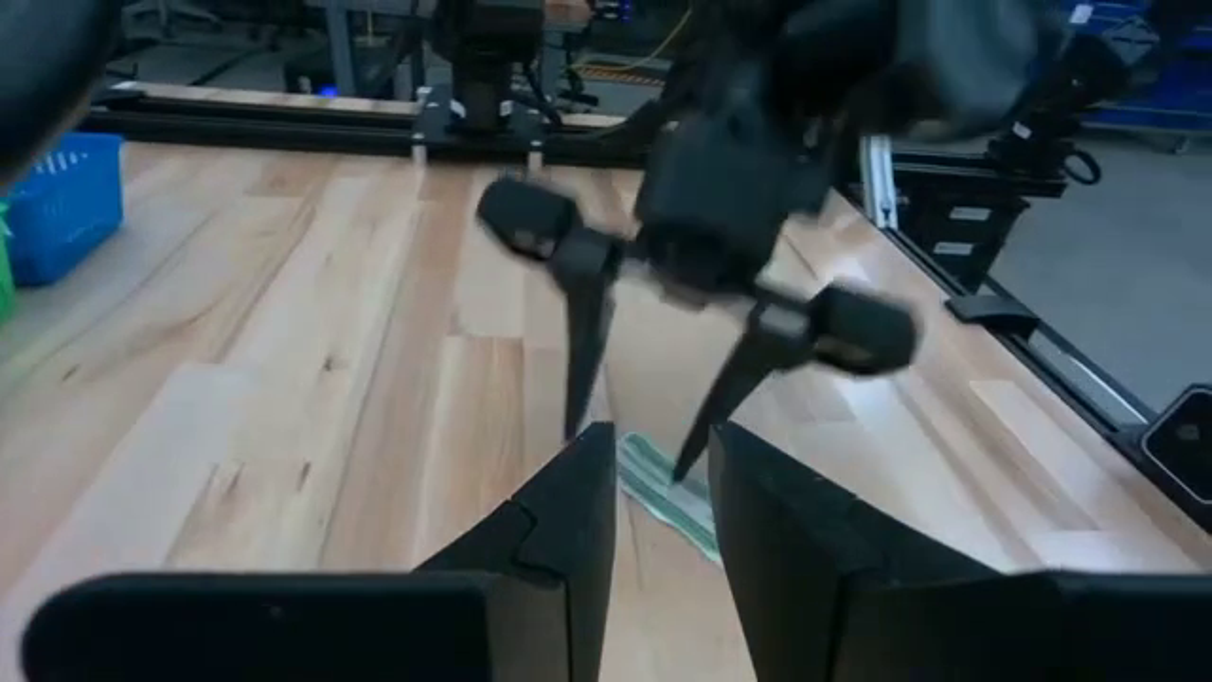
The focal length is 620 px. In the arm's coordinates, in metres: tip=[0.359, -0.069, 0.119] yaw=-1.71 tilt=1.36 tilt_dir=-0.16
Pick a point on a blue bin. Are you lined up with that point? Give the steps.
Blue bin: pixel (65, 201)
Where the gripper would land if lowered vertically: below the picture
Error right in the picture ≈ -0.319 m
Error up in the picture ≈ 0.256 m
Picture right, in the arm's axes = (cos(yaw), sin(yaw)) = (cos(-1.71), sin(-1.71)) = (-0.139, -0.990)
Picture up, in the arm's axes = (-sin(yaw), cos(yaw)) = (0.990, -0.139)
Move = error right × picture right + error up × picture up = -0.319 × (-0.139, -0.990) + 0.256 × (0.990, -0.139) = (0.298, 0.280) m
New position = tip + move = (0.359, -0.069) + (0.298, 0.280) = (0.657, 0.211) m
Distance to move = √(0.298² + 0.280²) = 0.409 m
Lined up (within 0.02 m)? 0.409 ≥ 0.02, so no
